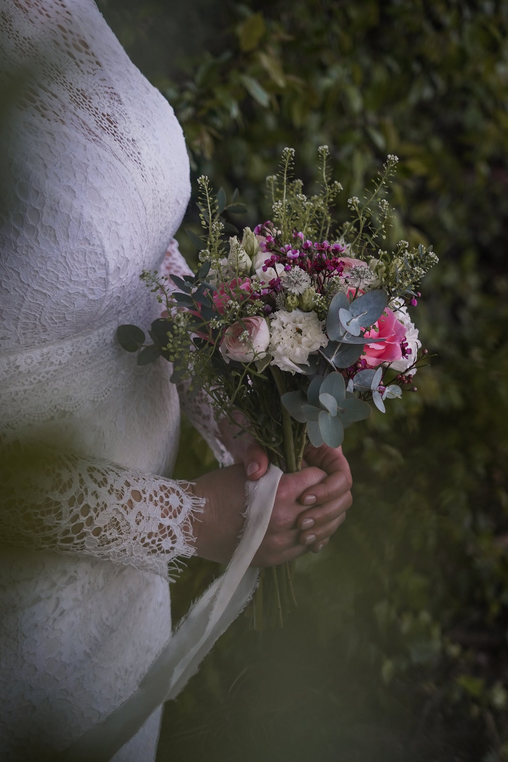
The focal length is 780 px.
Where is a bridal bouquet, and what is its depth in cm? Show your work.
Location: (292, 324)
Opposite edges: (254, 626), (327, 149)
Apparent size = √((327 − 254)² + (626 − 149)²) = 483 px
Real size ≈ 42.8 cm
Distance from the camera = focal length × real size ÷ apparent size = 780 × 42.8 ÷ 483 = 69.1 cm
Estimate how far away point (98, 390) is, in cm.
75.0
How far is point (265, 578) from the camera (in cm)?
82.7
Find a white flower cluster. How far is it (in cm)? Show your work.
Location: (295, 338)
Opposite edges: (280, 369), (307, 312)
Apparent size = √((307 − 280)² + (369 − 312)²) = 63 px
Real size ≈ 5.3 cm
Distance from the camera = focal length × real size ÷ apparent size = 780 × 5.3 ÷ 63 = 65.6 cm
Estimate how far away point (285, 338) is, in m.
0.66
